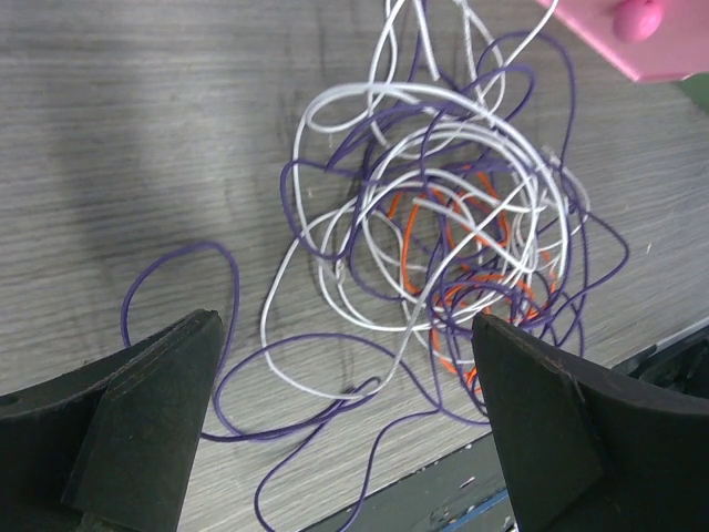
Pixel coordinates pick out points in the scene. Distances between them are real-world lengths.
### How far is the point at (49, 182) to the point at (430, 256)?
The 3D distance between the point at (49, 182) and the point at (430, 256) comes to 15.9 cm.

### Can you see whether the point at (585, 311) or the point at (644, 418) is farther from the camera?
Of the point at (585, 311) and the point at (644, 418), the one sitting further away is the point at (585, 311).

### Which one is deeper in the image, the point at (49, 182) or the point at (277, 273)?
Between the point at (277, 273) and the point at (49, 182), the one lying at greater depth is the point at (277, 273).

